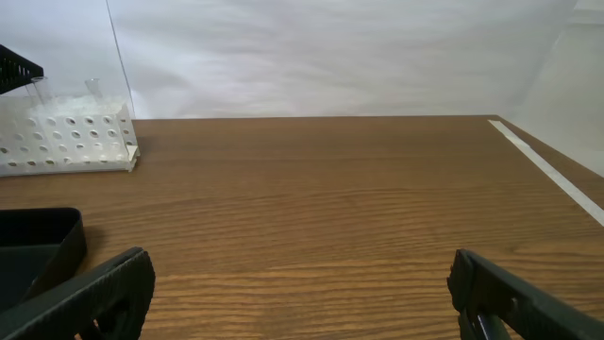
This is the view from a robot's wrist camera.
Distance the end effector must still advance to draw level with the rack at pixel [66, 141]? 29.5 centimetres.
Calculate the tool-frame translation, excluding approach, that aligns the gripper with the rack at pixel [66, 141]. 31.3 centimetres left and 8.0 centimetres down.
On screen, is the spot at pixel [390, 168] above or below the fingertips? Above.
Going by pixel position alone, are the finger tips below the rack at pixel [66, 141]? Yes.
